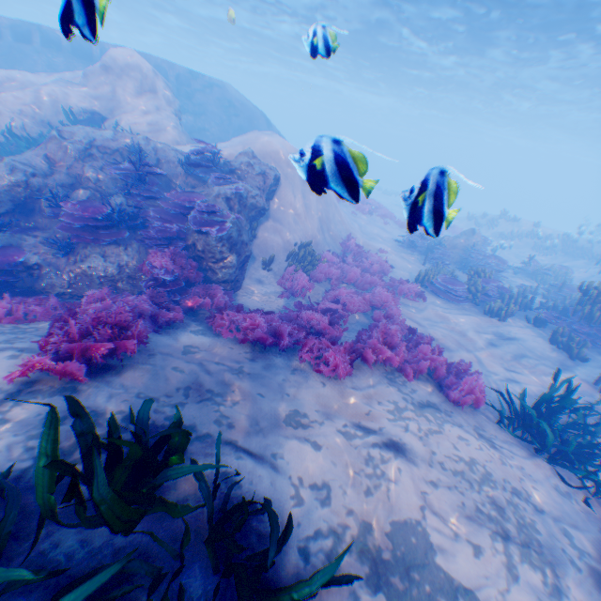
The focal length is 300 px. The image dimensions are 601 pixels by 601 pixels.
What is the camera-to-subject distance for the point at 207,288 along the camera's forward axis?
7.28m

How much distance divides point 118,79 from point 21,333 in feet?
42.7

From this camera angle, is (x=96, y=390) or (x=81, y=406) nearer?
(x=81, y=406)

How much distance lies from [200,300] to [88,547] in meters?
4.92

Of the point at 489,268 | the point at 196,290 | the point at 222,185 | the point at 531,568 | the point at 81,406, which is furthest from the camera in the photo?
the point at 489,268

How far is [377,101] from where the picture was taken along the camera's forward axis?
51688 mm

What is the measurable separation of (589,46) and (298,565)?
29375 mm

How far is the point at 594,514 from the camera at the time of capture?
4.83 m

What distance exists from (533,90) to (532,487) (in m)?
37.1

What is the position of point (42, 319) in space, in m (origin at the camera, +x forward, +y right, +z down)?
(5.44, -4.66, 0.35)

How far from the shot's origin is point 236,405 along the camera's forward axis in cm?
411

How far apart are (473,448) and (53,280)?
28.7 ft

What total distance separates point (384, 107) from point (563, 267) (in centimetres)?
5080

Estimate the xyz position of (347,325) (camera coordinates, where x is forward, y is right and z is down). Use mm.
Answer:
(8266, 1304, 684)

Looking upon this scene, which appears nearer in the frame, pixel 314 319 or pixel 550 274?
pixel 314 319

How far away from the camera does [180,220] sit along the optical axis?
25.5 feet

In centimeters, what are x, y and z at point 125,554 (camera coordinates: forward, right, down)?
(237, -138, 200)

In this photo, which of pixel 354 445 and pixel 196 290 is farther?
pixel 196 290

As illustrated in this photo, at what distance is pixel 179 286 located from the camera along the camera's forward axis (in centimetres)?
648

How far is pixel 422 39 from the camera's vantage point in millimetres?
22859

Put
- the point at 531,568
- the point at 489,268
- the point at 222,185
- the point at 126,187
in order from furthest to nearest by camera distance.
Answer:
the point at 489,268 → the point at 222,185 → the point at 126,187 → the point at 531,568

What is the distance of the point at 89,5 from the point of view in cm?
176

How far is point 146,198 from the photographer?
8031mm
